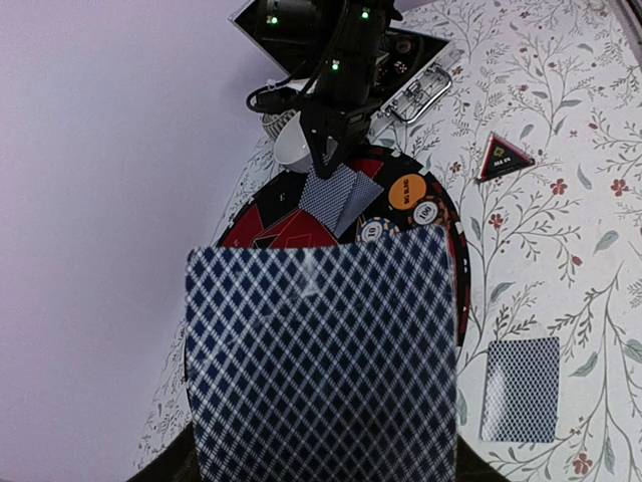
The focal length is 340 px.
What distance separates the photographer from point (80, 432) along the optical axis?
17.45 inches

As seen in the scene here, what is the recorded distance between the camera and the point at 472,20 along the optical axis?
45.6 centimetres

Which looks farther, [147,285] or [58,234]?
[147,285]

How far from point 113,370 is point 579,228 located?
2.283ft

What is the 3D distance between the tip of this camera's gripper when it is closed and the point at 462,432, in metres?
0.216

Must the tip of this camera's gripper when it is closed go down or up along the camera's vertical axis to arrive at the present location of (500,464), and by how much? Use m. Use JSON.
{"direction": "down", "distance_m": 0.128}

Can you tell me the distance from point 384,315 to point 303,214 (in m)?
0.440

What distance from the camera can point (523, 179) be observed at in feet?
0.990

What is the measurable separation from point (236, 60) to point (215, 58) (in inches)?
2.12

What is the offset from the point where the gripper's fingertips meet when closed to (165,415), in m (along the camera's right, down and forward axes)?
(-0.270, 0.262, 0.412)

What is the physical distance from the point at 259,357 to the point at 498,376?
0.832ft

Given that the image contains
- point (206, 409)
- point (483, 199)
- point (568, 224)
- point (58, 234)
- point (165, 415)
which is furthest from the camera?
point (165, 415)

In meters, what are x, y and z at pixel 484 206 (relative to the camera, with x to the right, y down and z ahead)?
(0.169, -0.031, 0.320)

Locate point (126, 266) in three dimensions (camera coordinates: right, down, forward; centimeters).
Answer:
(-33.3, 5.2, 53.1)

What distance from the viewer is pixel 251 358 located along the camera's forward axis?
6.4 centimetres

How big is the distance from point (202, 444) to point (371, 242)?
55mm

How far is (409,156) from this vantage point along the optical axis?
1.364 feet

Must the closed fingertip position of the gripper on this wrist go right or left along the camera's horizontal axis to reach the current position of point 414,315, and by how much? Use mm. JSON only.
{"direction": "right", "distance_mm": 18}

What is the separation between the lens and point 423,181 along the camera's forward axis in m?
0.378

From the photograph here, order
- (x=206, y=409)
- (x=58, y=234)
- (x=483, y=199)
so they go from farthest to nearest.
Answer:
(x=58, y=234) → (x=483, y=199) → (x=206, y=409)

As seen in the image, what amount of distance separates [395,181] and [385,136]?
3.59 inches

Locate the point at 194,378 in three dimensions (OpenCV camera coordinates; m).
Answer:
(-0.025, 0.029, 0.063)

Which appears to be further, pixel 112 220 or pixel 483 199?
pixel 112 220

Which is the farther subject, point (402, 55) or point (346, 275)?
point (402, 55)

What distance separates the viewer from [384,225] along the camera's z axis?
15.03 inches

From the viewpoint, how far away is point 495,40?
1.332 feet

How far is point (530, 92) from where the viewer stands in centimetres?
33.3
